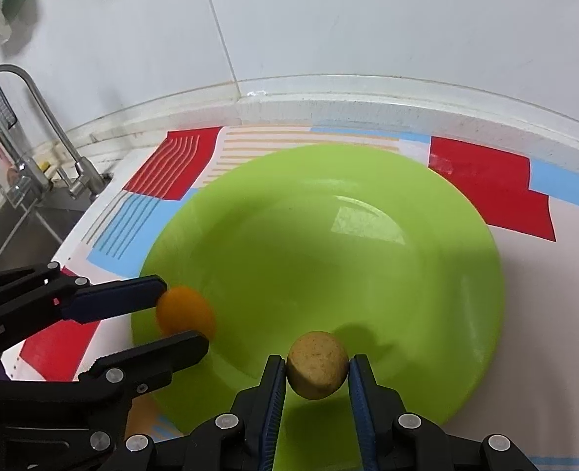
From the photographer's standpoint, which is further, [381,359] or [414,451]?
[381,359]

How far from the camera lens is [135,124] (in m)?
0.36

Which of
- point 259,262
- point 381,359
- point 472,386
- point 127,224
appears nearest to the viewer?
point 472,386

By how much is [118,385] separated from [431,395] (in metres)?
0.12

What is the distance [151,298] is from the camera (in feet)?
0.49

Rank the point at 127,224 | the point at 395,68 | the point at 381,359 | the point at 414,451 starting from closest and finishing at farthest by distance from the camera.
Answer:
the point at 414,451
the point at 381,359
the point at 395,68
the point at 127,224

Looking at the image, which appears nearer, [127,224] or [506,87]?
[506,87]

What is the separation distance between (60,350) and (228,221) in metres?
0.18

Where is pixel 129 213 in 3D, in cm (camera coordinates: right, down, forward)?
(-15.5, -2.6, 26.6)

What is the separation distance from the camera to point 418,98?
21.7 centimetres

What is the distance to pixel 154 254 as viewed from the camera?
0.20m

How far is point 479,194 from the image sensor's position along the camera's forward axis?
7.40 inches

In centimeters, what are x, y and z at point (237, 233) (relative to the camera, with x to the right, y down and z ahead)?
(-3.6, -0.2, 20.8)

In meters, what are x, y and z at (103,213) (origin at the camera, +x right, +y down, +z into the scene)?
(-0.188, -0.029, 0.264)

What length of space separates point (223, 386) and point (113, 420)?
0.226ft

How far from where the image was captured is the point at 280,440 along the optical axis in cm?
10.8

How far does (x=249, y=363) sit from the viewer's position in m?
0.14

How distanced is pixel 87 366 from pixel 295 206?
0.634 ft

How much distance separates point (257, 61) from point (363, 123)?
0.385ft

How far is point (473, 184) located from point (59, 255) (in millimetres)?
414

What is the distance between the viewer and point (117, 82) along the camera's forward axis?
0.33 m

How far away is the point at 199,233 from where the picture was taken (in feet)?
0.68

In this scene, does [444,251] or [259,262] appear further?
[259,262]
